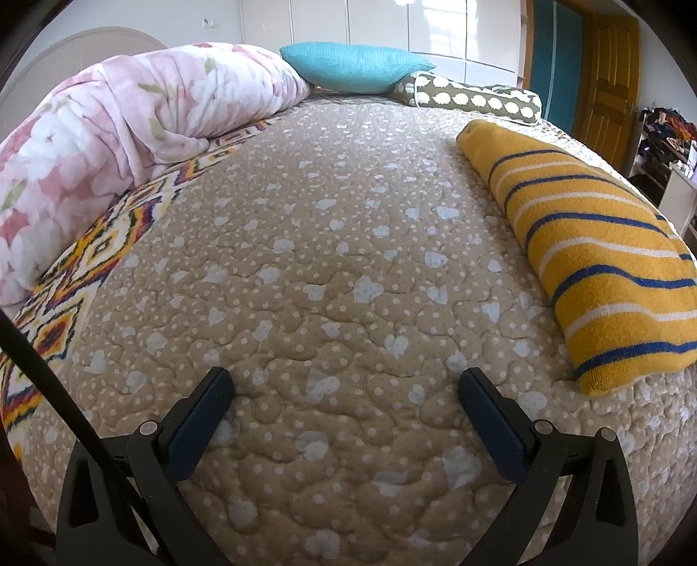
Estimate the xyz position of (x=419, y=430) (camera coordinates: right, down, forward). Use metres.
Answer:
(0.028, 0.052, 0.089)

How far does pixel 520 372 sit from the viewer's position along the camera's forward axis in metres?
0.101

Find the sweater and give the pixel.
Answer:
(605, 261)

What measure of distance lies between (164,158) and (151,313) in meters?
0.359

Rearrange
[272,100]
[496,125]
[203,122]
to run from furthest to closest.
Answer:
[272,100] → [203,122] → [496,125]

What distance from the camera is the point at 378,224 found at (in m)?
0.182

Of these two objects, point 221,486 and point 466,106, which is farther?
point 466,106

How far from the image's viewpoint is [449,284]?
14.1cm

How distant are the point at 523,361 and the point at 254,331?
132 millimetres

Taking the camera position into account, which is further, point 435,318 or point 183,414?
point 435,318

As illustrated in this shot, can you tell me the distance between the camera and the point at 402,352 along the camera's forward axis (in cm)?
11.4

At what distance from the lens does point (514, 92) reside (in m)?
0.490

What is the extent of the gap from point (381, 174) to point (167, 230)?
20.7cm

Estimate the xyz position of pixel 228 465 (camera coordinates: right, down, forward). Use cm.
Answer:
(-4.4, 6.5, 7.9)

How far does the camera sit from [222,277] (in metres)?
0.153

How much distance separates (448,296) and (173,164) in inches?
19.09

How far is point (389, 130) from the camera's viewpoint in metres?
0.363

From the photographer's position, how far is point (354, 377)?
4.22 inches
